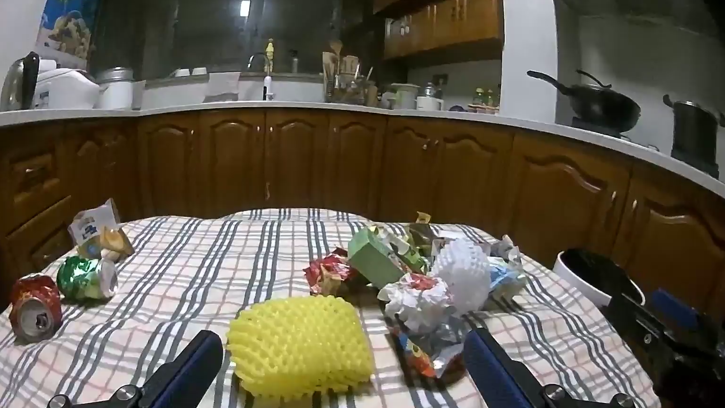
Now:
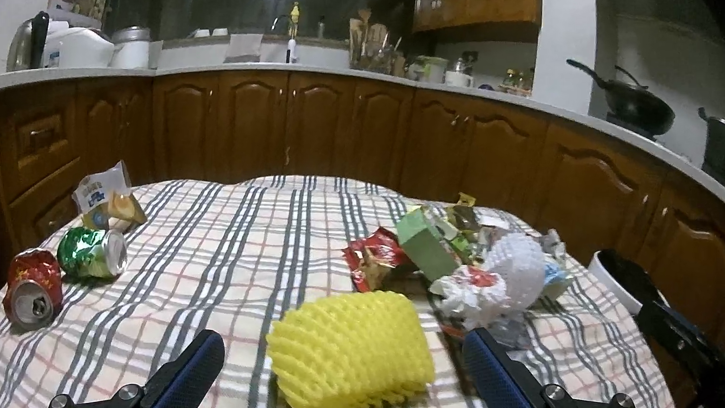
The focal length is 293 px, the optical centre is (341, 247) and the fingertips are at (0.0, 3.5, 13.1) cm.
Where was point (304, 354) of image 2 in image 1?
[251, 343]
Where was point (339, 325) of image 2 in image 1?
[281, 321]
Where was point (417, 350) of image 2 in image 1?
[354, 344]
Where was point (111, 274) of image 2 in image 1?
[104, 296]
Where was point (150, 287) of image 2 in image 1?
[137, 306]
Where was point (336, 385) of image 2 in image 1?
[277, 367]
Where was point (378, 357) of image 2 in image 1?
[314, 347]
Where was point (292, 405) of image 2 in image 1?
[245, 386]
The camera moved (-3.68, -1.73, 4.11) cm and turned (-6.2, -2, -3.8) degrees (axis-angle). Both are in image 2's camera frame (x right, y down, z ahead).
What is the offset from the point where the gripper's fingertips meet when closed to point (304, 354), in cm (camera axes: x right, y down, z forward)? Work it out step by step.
Match in image 1: (251, 343)
Lens distortion: small
Without the rotation = (251, 343) rotated by (6.2, 2, 3.8) degrees = (260, 303)
Disparity in y = 303 − 354 = -51 px
Pixels from centre = 303 − 247 = 56 px
Depth = (focal length × move down − pixels from centre × move ahead) ÷ disparity = (293 × (-1.73) − 56 × 4.11) ÷ (-51) = (-506.89 − 230.16) ÷ (-51) = -737.05 ÷ (-51) = 14.5 cm
Right of the camera ≈ -1.9 cm
Down from the camera ≈ 5.6 cm
Offset = (right, down, depth) − fingertips = (-1.9, 5.6, 14.5) − (0.0, 3.5, 13.1) = (-1.9, 2.1, 1.4) cm
Between the fingers? no
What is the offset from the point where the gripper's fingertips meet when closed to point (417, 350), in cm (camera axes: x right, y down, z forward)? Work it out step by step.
Match in image 1: (354, 344)
Lens distortion: too large to triangulate
Depth ≈ 18.0 cm
Right of the camera ≈ 5.1 cm
Down from the camera ≈ 6.8 cm
Offset = (right, down, depth) − fingertips = (5.1, 6.8, 18.0) − (0.0, 3.5, 13.1) = (5.1, 3.3, 4.9) cm
Between the fingers? no
